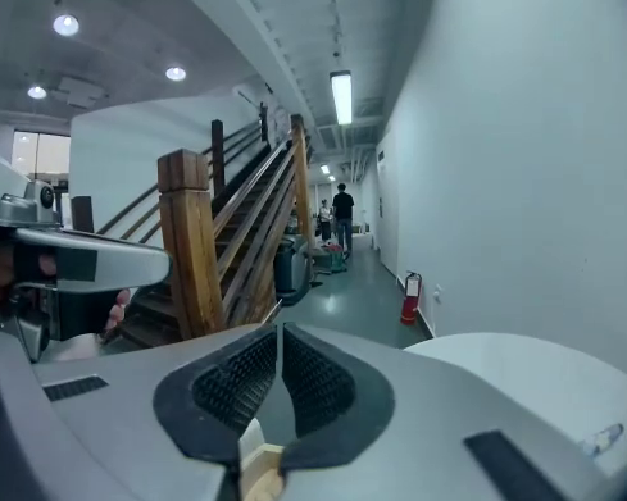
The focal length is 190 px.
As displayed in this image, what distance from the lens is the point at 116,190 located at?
1315 millimetres

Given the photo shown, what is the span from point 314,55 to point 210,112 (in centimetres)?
221.1

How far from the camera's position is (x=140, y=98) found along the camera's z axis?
1.354m

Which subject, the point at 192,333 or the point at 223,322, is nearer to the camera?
the point at 192,333

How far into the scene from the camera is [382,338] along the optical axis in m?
1.597

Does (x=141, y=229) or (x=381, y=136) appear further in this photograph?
(x=381, y=136)

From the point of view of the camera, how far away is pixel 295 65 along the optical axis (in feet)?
5.457

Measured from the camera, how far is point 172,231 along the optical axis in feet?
2.154

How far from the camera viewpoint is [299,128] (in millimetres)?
2534

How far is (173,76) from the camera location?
1712 millimetres

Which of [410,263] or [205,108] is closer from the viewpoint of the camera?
[410,263]

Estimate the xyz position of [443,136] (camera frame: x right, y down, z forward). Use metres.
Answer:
(0.895, -0.734, 1.087)

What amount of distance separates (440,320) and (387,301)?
37.57 inches

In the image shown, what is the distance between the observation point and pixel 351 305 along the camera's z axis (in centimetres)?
223.5

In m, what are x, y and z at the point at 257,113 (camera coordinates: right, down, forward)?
(-1.438, -3.723, 4.381)

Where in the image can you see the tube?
(603, 440)

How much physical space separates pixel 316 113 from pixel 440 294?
324.2cm

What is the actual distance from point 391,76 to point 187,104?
2922 millimetres
